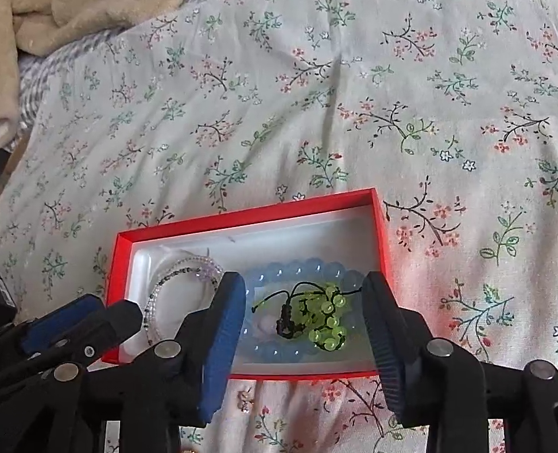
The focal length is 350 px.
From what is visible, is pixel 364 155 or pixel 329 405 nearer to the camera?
pixel 329 405

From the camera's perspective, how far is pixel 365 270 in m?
0.176

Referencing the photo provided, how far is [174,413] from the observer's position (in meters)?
0.068

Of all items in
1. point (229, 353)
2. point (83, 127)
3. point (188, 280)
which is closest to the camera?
point (229, 353)

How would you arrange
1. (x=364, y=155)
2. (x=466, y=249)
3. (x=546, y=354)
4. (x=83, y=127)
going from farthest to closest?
(x=83, y=127), (x=364, y=155), (x=466, y=249), (x=546, y=354)

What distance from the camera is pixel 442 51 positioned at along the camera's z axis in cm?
28.6

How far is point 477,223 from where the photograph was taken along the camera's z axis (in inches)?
7.88

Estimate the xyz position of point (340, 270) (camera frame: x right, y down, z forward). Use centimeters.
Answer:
(3.2, 2.3, 18.0)

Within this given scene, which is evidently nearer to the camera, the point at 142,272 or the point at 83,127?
the point at 142,272

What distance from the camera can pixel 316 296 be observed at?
18.0cm

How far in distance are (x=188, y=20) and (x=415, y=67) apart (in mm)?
291

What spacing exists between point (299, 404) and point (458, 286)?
12.2 cm

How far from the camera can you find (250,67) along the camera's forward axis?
1.205 ft

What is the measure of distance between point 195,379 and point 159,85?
436mm

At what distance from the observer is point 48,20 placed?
67.3cm

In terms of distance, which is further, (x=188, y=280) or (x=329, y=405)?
(x=188, y=280)

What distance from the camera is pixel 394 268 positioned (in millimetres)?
212

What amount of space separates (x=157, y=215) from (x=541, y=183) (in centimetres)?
30.9

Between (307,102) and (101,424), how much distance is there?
0.300 metres

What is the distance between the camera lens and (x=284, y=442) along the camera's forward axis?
19.5cm

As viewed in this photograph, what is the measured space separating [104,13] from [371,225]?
0.544 metres

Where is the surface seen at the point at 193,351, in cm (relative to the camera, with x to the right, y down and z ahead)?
(-2.2, 3.2, 8.4)

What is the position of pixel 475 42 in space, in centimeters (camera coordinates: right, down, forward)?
(19.1, -17.8, 27.1)
